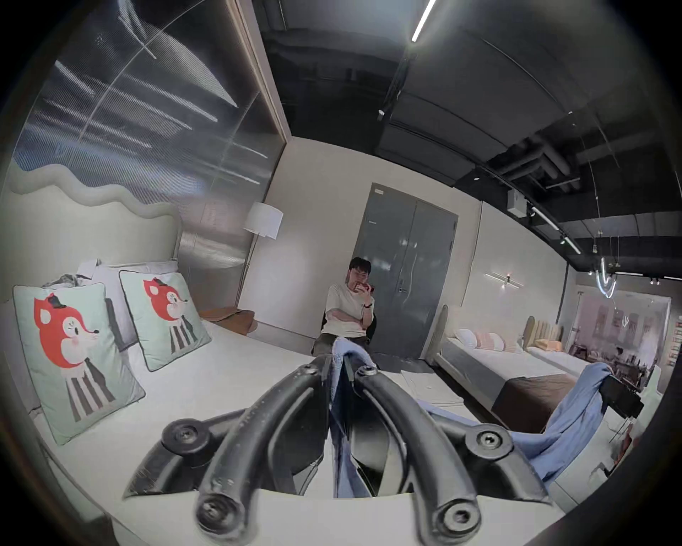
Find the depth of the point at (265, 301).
103.1 in.

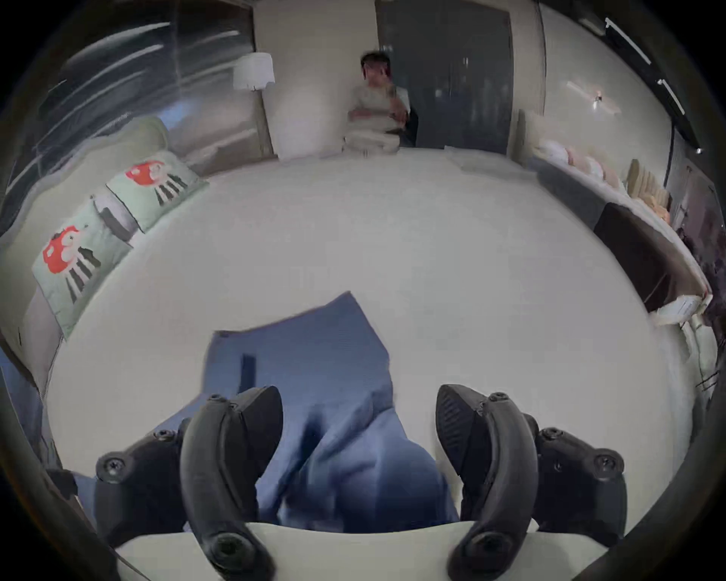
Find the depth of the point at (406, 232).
12.4 in.

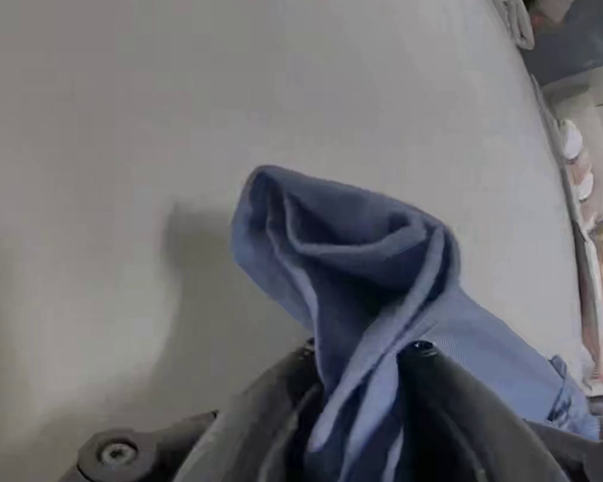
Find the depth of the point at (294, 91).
7.1 in.

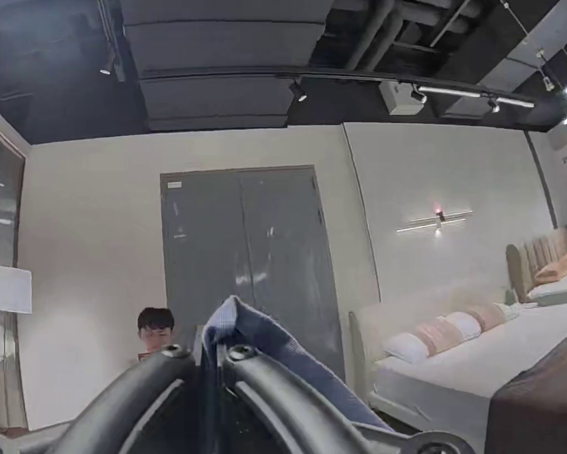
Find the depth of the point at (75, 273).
87.8 in.

